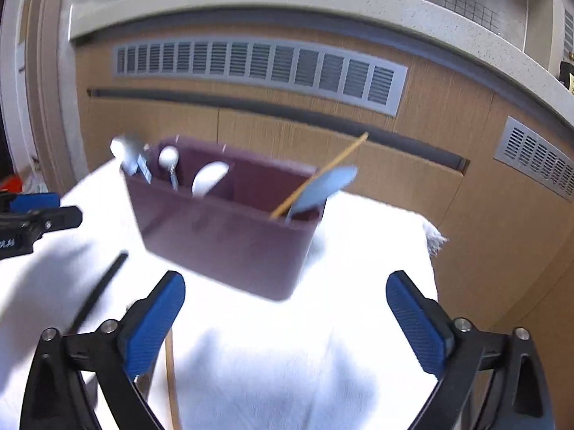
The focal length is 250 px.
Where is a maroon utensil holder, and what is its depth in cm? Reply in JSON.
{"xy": [222, 235], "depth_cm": 19.5}
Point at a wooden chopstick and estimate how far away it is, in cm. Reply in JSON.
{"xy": [278, 210], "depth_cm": 22.8}
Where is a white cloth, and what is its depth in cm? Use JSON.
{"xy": [319, 370], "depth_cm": 17.5}
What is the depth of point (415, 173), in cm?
36.9
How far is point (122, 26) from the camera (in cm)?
35.3
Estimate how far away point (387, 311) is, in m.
0.231
